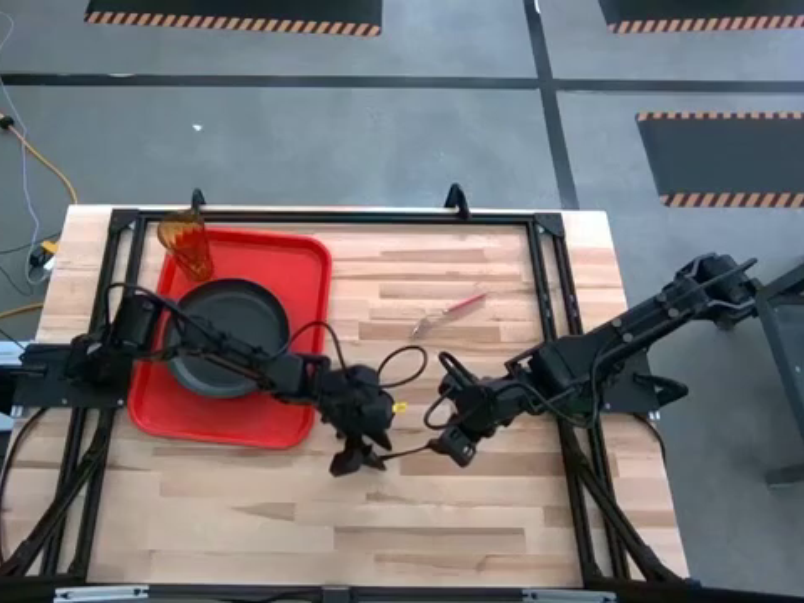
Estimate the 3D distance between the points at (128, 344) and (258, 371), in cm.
18.9
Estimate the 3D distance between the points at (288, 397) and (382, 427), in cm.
16.3
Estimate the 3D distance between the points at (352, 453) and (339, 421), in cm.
5.7
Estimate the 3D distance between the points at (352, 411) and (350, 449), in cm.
6.2
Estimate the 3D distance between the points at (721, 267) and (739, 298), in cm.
4.6
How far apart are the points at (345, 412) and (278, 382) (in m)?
0.135
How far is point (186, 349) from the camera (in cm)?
71.1
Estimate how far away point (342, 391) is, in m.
0.816
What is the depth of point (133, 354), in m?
0.707
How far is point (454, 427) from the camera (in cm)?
78.8
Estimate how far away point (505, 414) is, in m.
0.706
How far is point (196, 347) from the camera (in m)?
0.714
